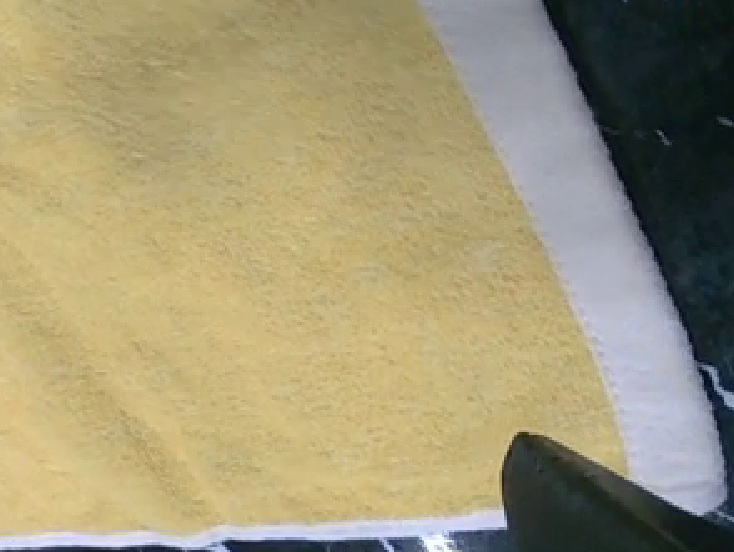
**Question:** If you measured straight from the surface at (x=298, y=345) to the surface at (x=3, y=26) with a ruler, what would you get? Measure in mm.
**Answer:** Best guess: 90 mm.

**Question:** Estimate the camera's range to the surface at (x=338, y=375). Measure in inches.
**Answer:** Roughly 8.6 in from the viewpoint.

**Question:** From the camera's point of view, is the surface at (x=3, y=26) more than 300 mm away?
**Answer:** Nope

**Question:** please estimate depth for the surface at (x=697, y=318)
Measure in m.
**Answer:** About 0.182 m.

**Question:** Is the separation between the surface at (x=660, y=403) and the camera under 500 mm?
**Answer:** Yep

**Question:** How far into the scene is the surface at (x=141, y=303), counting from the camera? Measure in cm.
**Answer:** The surface at (x=141, y=303) sits about 22.3 cm away.

